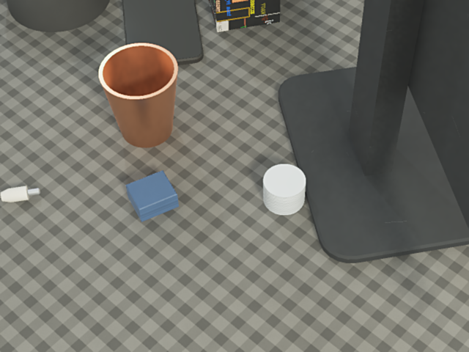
Question: camera to the cup at x=141, y=79 distance pls
Use a full sentence.
Answer: The distance between the lens and the cup at x=141, y=79 is 82.0 cm.

Question: Estimate depth: the block at x=152, y=196. Use a full sentence.
Answer: Looking through the camera, the block at x=152, y=196 is about 75.9 cm away.

Question: What is the distance between the camera and the point at x=84, y=0? Use a full sentence.
Answer: Relative to the camera, the point at x=84, y=0 sits at a depth of 90.5 cm.

Question: distance from camera to the plug at x=18, y=193? Tell me briefly.
Answer: The depth of the plug at x=18, y=193 is 77.4 cm.

Question: distance between the cup at x=141, y=79 and the plug at x=18, y=193? Use a full sentence.
Answer: A straight line from the cup at x=141, y=79 to the plug at x=18, y=193 would be 15.6 cm long.

Question: Distance, the block at x=152, y=196 to the cap at x=283, y=189? Use a full sentence.
Answer: The distance separating the block at x=152, y=196 and the cap at x=283, y=189 is roughly 11.4 cm.

Question: what's the real distance the point at x=160, y=191 to the point at x=198, y=204
Use a full sentence.
Answer: In the real scene, the point at x=160, y=191 and the point at x=198, y=204 are separated by 3.7 cm, point to point.

Question: The point at x=422, y=11 and the cap at x=283, y=189: which of them is farther from the lens? Use a full sentence.
Answer: Comparing the cap at x=283, y=189 and the point at x=422, y=11, the more distant object is the cap at x=283, y=189.

